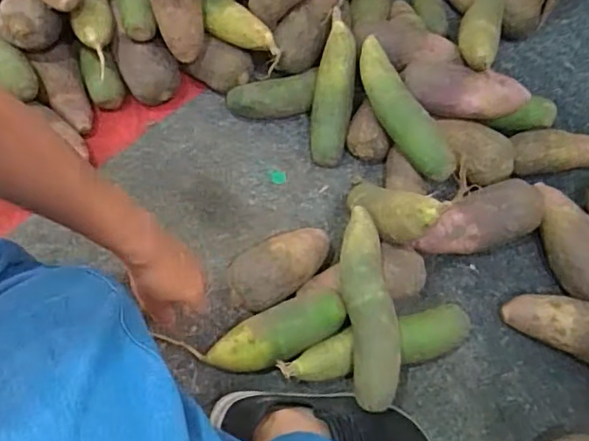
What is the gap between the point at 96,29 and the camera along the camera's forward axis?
72.3cm

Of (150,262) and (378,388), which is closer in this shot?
(150,262)

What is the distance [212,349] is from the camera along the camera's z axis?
0.636 metres

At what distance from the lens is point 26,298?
33.9 centimetres

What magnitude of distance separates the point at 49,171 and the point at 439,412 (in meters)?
0.503

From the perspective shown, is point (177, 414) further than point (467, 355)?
No

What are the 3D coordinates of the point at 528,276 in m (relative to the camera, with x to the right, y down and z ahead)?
(0.307, 0.074, 0.706)

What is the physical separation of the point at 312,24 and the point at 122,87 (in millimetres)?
291

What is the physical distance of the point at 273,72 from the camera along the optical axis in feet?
2.639

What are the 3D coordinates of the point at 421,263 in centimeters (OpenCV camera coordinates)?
(15.3, 5.3, 65.4)

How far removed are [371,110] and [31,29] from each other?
1.516ft

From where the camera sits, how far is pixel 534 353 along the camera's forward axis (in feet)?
2.190

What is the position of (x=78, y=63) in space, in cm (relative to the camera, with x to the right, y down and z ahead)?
(-32.1, -23.4, 80.2)

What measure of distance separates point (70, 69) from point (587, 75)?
78.8cm

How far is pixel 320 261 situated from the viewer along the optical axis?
677mm

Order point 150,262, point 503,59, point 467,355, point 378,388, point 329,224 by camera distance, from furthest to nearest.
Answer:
point 503,59
point 329,224
point 467,355
point 378,388
point 150,262

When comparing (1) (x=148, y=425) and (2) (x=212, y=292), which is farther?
(2) (x=212, y=292)

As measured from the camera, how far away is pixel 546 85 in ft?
2.749

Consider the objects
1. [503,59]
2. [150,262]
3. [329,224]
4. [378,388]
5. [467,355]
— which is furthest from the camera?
[503,59]

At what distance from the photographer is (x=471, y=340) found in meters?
0.671

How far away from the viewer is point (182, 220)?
742 mm

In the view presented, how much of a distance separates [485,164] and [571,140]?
0.139 m

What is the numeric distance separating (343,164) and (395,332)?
282 mm
